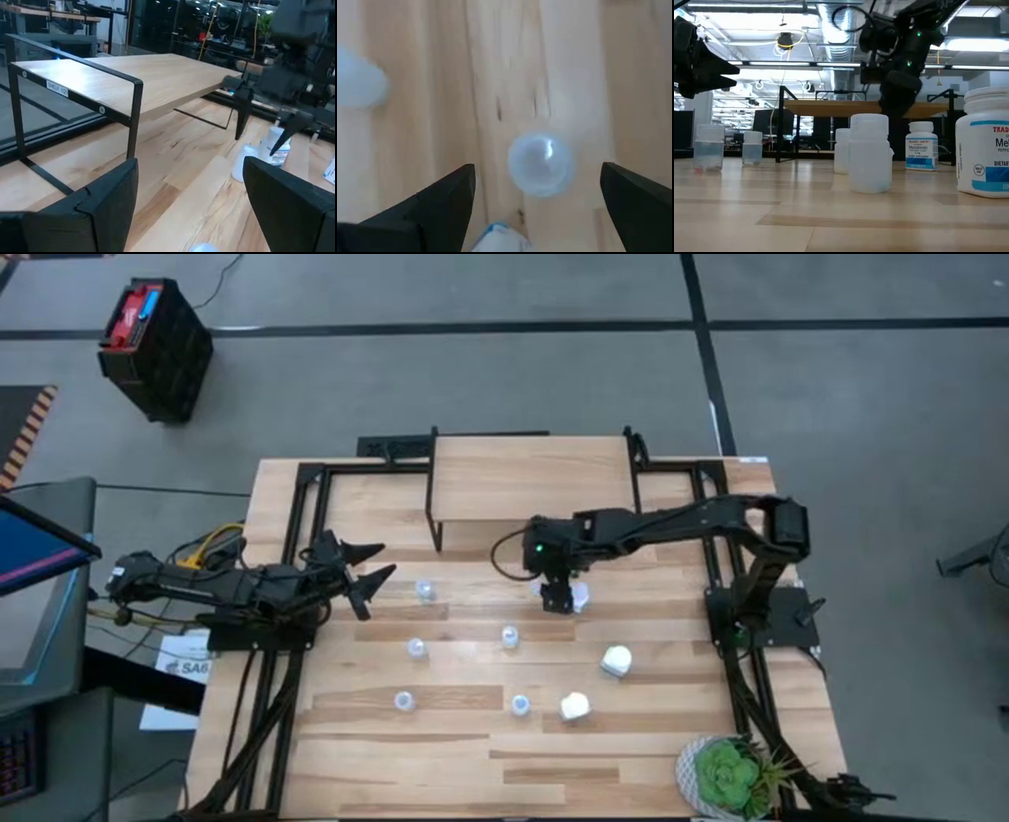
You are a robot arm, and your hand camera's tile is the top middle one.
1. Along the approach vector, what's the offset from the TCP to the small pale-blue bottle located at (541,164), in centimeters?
Roughly 5.9 centimeters ahead of the tips.
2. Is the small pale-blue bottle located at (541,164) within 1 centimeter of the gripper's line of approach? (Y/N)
N.
